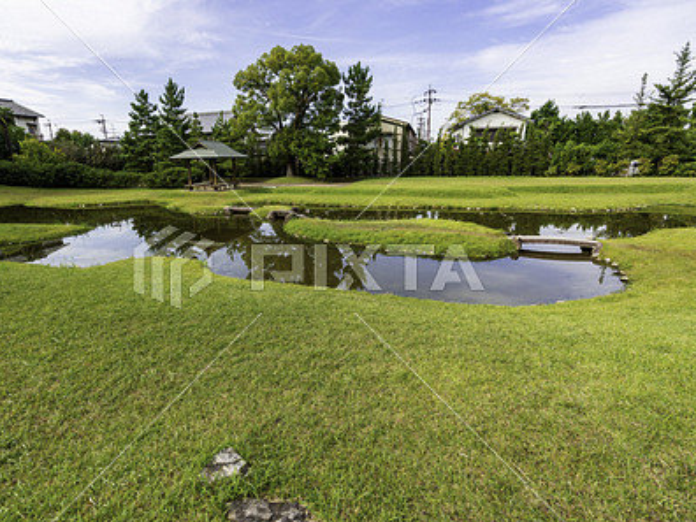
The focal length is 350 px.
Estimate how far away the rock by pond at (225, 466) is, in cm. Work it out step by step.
Edges: (201, 474), (247, 462)
Actual size ≈ 37.0 cm
Size in pixels = √((247 - 201)² + (474 - 462)²) = 48 px
Distance from the camera = focal length × actual size / size in pixels = 350 × 37.0 / 48 = 269.8 cm
